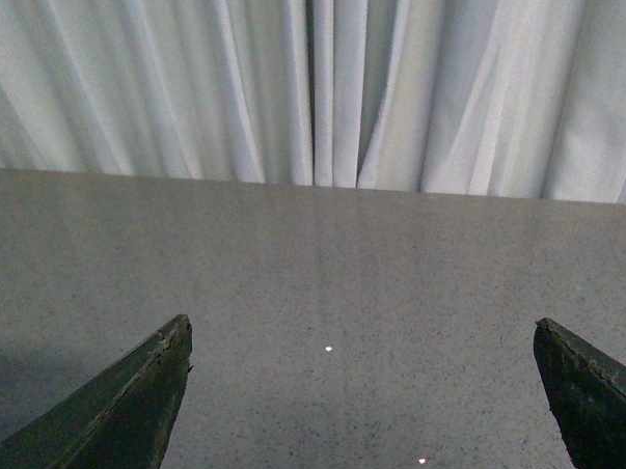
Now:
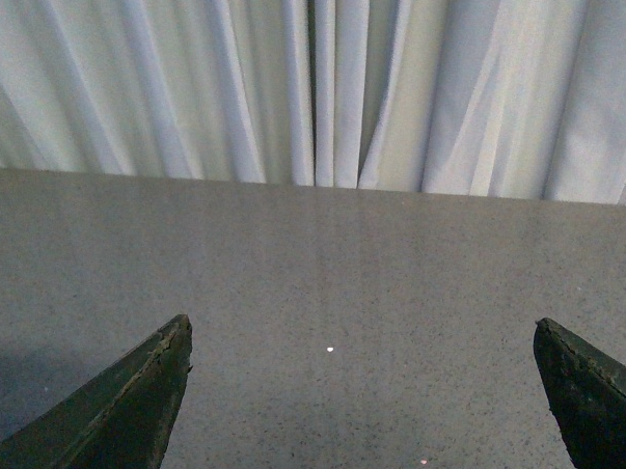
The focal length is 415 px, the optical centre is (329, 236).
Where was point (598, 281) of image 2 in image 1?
[597, 280]
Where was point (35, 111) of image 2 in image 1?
[34, 111]
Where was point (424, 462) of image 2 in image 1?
[422, 461]
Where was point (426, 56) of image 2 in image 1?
[424, 55]
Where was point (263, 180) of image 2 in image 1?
[262, 179]
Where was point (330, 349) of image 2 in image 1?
[329, 348]
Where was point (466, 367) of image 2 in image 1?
[465, 366]
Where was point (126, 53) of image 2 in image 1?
[124, 53]
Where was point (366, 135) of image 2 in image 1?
[365, 135]
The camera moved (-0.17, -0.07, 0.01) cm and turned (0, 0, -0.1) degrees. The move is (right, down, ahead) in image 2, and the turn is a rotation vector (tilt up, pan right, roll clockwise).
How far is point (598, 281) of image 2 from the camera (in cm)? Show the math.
In image 1: (597, 280)
Lens distortion: small
Corrected for the turn = (597, 280) rotated by (0, 0, 0.1) degrees = (597, 280)
Parallax in x = 597 - 598 = -1 px, too small to triangulate
Depth: about 45.7 cm
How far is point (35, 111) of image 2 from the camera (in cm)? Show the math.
In image 1: (34, 111)
Lens distortion: small
Corrected for the turn = (34, 111) rotated by (0, 0, 0.1) degrees = (34, 110)
Parallax in x = 34 - 35 = -1 px, too small to triangulate
Depth: about 71.6 cm
